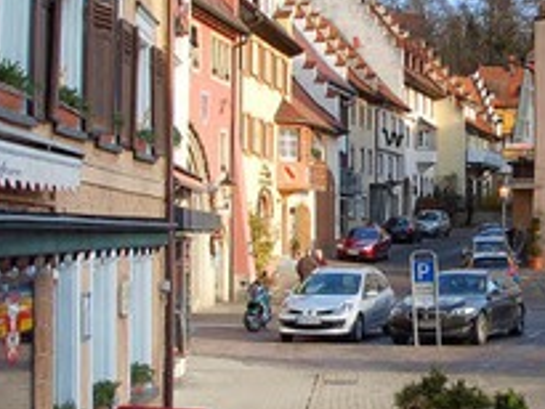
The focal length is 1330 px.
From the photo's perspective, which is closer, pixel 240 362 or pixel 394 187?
pixel 240 362

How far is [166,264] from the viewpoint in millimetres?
18259

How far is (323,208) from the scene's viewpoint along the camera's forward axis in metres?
59.6

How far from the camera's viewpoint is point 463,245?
69.0 m

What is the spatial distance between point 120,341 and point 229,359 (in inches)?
404

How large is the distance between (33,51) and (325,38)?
56.4 m

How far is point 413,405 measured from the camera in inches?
600

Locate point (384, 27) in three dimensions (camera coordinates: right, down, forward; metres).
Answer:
(6.63, -10.50, 79.24)

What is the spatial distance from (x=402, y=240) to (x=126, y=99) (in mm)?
55538

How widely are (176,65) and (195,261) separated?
63.3 ft

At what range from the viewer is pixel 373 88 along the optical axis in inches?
2837

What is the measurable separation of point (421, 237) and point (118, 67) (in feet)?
189

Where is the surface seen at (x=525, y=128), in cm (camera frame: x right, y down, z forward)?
(1262, -381, 6600)

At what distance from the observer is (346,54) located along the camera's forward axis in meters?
70.2

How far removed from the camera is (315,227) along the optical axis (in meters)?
57.9

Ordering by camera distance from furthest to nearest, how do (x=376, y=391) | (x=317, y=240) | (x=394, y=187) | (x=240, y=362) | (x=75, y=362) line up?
(x=394, y=187), (x=317, y=240), (x=240, y=362), (x=376, y=391), (x=75, y=362)

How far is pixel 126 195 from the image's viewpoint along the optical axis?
1571 cm

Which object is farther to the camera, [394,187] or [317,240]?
[394,187]

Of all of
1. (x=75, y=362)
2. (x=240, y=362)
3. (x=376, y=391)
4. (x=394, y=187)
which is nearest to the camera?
(x=75, y=362)

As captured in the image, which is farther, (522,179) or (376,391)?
(522,179)

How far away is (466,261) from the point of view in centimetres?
5085

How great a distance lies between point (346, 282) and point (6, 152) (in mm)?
22514

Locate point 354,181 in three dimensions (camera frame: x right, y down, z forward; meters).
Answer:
(4.14, -1.13, 67.01)
